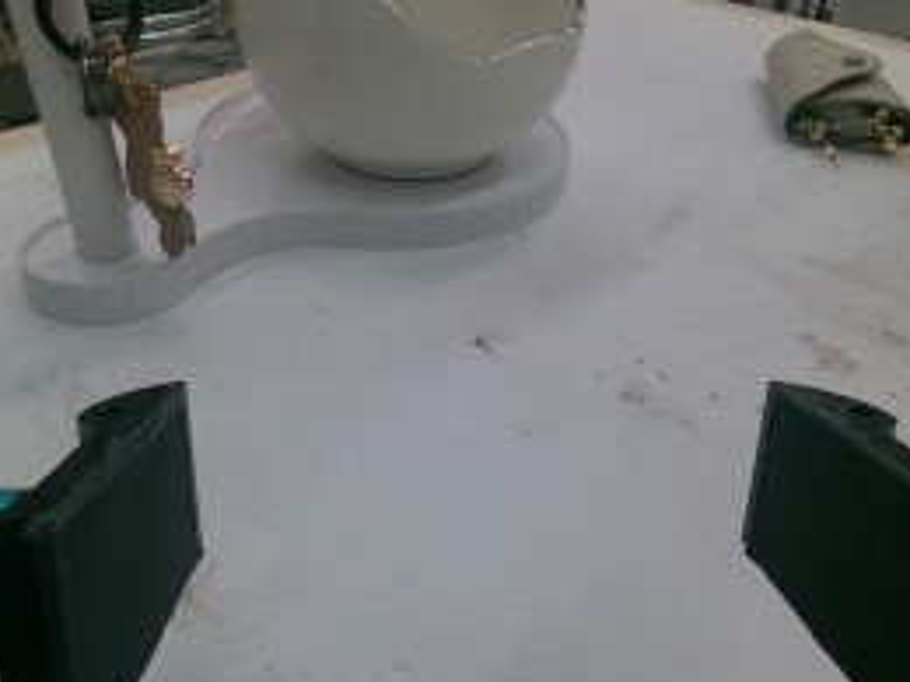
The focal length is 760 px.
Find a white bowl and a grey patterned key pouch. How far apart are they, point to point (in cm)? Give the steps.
White bowl: at (407, 82), depth ≈ 25.9 cm
Grey patterned key pouch: at (841, 106), depth ≈ 39.2 cm
Gap in the image plane ≈ 23.1 cm
Depth gap = 39.2 - 25.9 = 13.3 cm
Distance = sqrt(gap in the image plane^2 + depth gap^2) = sqrt(23.1^2 + 13.3^2) = 26.7 cm
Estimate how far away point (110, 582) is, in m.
0.08
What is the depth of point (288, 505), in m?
0.20
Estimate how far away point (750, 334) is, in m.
0.26
